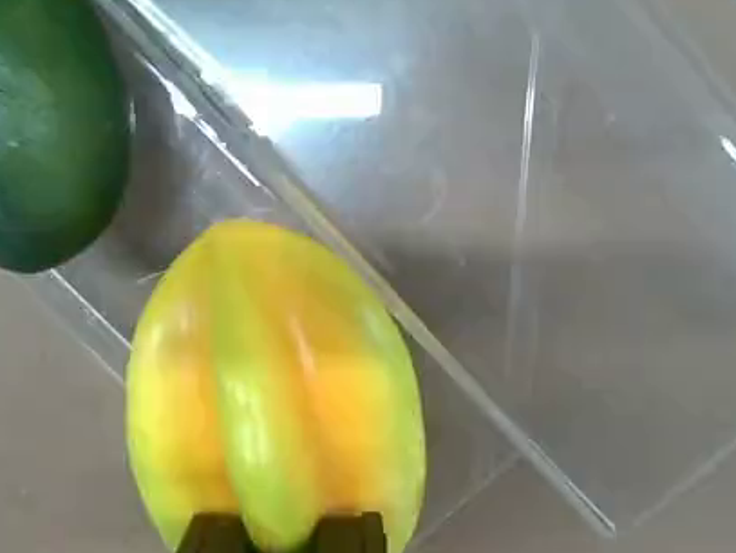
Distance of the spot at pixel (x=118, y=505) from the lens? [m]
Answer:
0.246 m
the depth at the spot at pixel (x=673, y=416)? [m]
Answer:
0.250 m
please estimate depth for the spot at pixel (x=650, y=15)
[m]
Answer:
0.232 m
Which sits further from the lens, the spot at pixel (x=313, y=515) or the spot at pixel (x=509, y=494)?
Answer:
the spot at pixel (x=509, y=494)
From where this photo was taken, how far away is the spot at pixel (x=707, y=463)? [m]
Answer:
0.254 m
